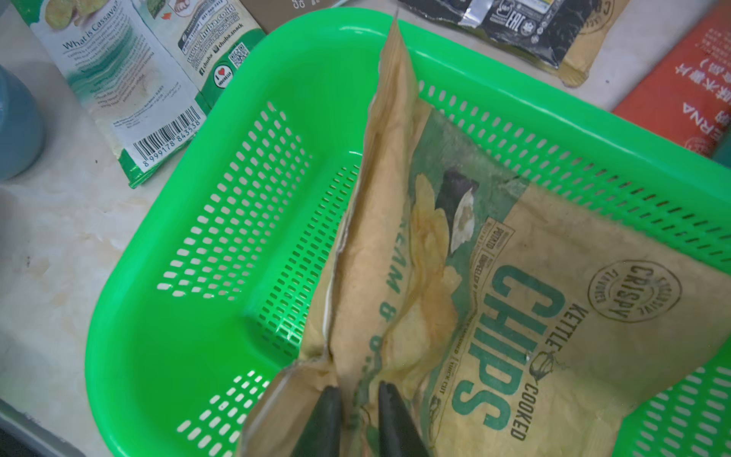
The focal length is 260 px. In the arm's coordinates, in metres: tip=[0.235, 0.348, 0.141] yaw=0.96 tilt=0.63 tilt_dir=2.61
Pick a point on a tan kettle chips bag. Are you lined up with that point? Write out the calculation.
Tan kettle chips bag: at (526, 316)
Spot straight below the gripper: (362, 389)
Offset right in the image ~ 0.114 m
Offset up in the image ~ 0.016 m
Image right, in the arm's axes = (cos(yaw), sin(yaw)) = (cos(0.96), sin(0.96)) = (0.574, 0.819)
Image up, in the arm's axes = (-sin(yaw), cos(yaw)) = (-0.819, 0.574)
Move = offset right * image right + offset up * image up = 0.114 * (0.574, 0.819) + 0.016 * (-0.819, 0.574) = (0.052, 0.103) m
Target = tip + move = (0.235, 0.348) + (0.052, 0.103) = (0.287, 0.451) m
Distance to move = sqrt(0.052**2 + 0.103**2) = 0.115 m
Lined up (within 0.02 m)? 0.115 >= 0.02, so no
